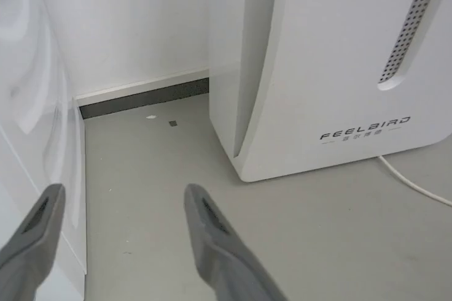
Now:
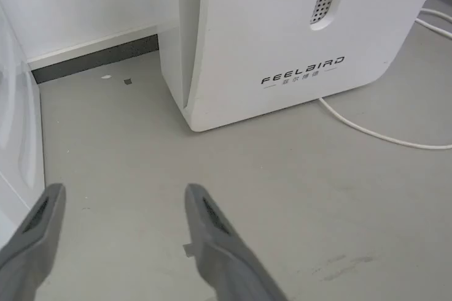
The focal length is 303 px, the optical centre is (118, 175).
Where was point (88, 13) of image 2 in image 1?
[140, 56]
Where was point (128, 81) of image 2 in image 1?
[173, 123]
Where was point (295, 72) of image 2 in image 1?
[357, 129]
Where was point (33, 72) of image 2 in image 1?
[80, 108]
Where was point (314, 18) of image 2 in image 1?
[382, 77]
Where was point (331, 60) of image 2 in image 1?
[396, 120]
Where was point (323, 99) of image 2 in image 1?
[383, 157]
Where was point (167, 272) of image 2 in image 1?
out of view
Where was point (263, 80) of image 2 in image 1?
[322, 136]
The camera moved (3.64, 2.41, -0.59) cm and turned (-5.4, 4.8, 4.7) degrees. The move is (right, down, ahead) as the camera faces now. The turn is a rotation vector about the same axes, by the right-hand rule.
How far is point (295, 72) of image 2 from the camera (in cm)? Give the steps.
Same point in image 1: (357, 129)
Lens distortion: too large to triangulate
Depth by eye ≈ 49.4 cm
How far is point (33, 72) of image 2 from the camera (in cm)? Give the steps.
Same point in image 1: (80, 108)
Lens distortion: small
With the camera's turn undone = (80, 108) rotated by (5.4, -4.8, -4.7) degrees = (46, 81)
Shift in x = 46 − 33 = 13 px
Pixels from centre = 46 − 118 = -72 px
Depth = (focal length × move right − pixels from centre × move ahead) / shift = (303 × 3.64 − (-72) × (-0.59)) / 13 = (1102.92 − 42.48) / 13 = 1060.44 / 13 = 81.6 cm
